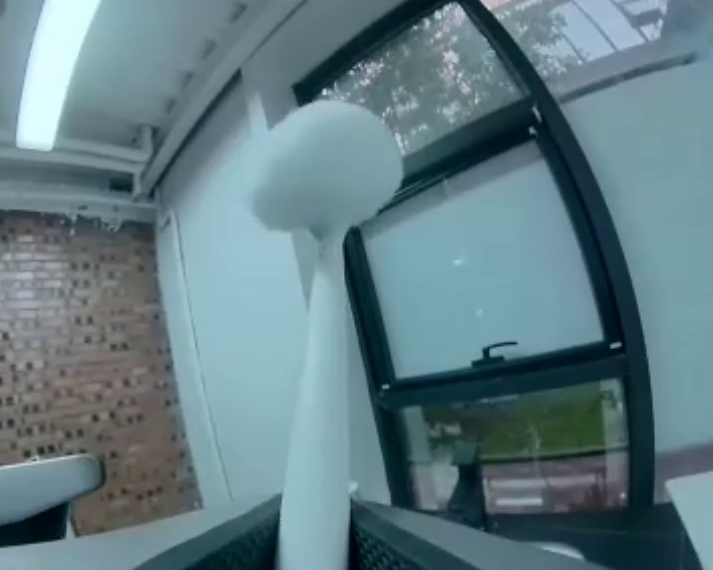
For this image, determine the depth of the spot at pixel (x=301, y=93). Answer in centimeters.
196.2 centimeters
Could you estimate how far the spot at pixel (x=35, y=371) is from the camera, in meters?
1.416 meters
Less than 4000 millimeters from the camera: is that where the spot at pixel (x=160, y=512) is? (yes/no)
yes
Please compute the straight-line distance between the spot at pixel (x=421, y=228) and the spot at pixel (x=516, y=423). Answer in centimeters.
97.0 centimeters
